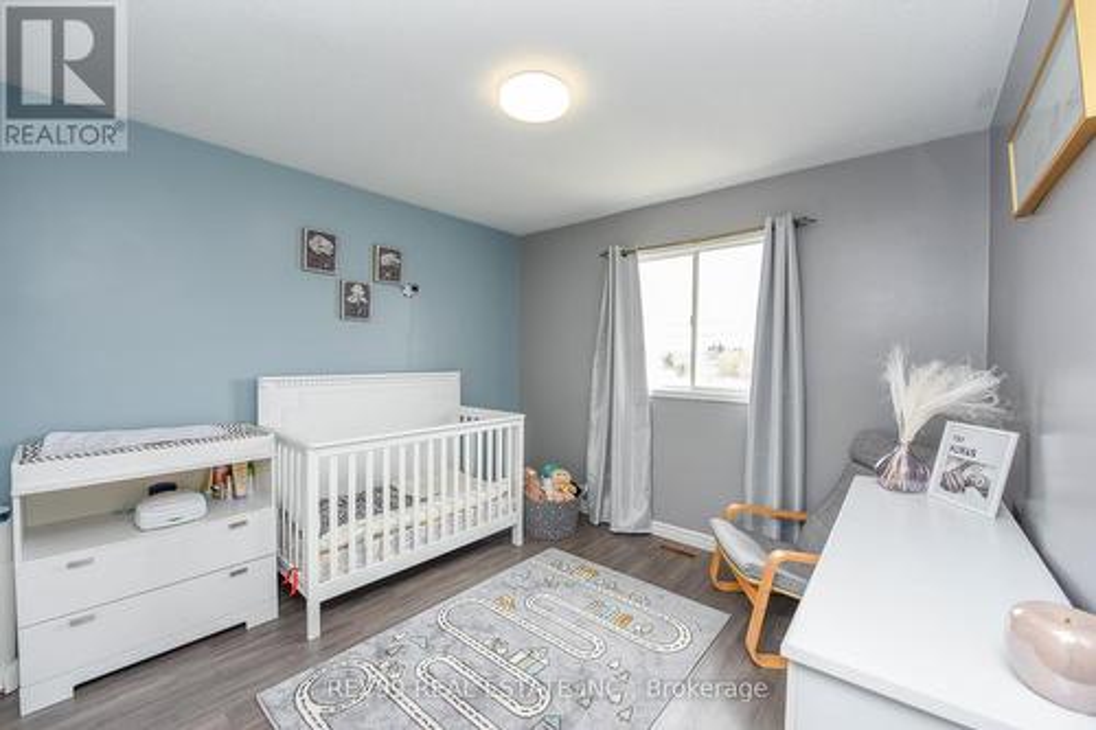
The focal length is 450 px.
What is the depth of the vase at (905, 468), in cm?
170.7
